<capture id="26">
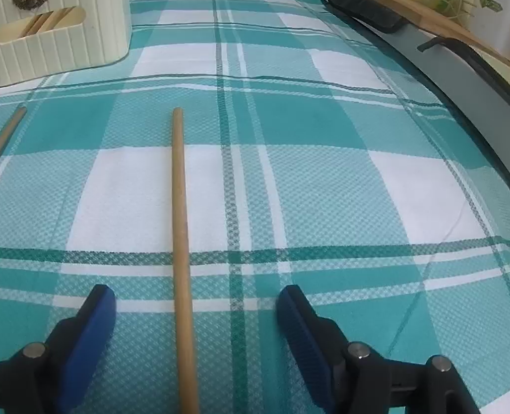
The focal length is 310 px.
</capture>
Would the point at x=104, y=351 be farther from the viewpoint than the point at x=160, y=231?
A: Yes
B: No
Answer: B
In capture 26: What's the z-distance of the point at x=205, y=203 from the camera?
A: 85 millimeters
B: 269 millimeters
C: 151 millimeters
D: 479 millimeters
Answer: C
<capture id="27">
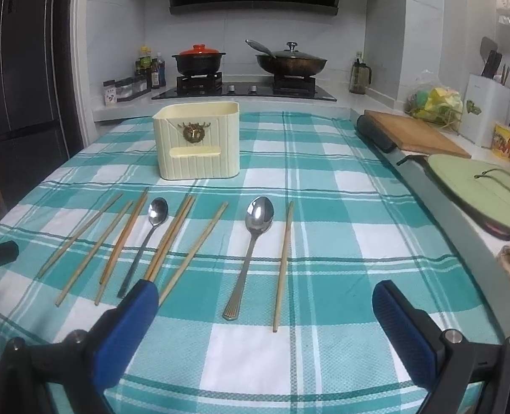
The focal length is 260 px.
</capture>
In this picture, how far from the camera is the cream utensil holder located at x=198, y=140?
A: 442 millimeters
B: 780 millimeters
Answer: A
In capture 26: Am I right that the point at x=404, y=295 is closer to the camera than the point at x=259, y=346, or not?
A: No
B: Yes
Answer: A
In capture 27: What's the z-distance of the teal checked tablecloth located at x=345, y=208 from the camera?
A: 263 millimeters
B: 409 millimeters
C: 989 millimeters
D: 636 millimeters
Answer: B
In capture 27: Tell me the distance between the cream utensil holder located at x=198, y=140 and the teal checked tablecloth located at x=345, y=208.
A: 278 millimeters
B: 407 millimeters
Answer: A
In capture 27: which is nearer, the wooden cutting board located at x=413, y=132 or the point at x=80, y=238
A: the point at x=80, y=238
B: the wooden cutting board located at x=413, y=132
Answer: A
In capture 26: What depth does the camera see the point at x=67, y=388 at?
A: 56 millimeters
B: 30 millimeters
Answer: A
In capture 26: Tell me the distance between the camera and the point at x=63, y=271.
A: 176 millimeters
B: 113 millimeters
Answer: B
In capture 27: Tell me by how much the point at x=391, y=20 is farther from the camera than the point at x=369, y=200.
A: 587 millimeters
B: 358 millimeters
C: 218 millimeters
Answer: B
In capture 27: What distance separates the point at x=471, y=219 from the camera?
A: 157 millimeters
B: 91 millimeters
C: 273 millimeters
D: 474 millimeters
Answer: C
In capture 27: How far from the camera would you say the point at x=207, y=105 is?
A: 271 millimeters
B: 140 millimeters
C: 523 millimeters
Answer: C
